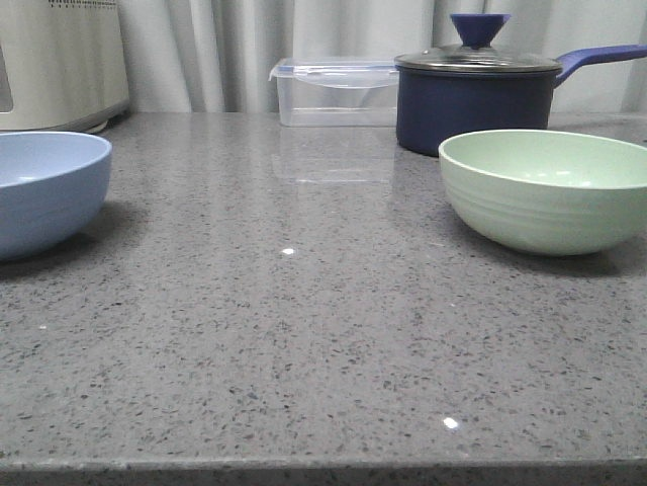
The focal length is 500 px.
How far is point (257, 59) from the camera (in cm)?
74.4
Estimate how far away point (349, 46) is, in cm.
79.7
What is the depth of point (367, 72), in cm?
61.7
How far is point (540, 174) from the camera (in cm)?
37.0
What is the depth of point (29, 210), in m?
0.262
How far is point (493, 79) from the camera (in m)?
0.462
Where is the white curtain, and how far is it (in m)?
(186, 56), 0.789 m
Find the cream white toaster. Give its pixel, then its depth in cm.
(66, 61), 52.2 cm
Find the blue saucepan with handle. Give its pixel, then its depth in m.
(462, 87), 0.473 m
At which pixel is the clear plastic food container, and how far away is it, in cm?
(346, 92), 81.6 cm
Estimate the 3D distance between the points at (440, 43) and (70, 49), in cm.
50.9
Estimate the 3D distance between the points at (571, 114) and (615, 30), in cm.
12.6
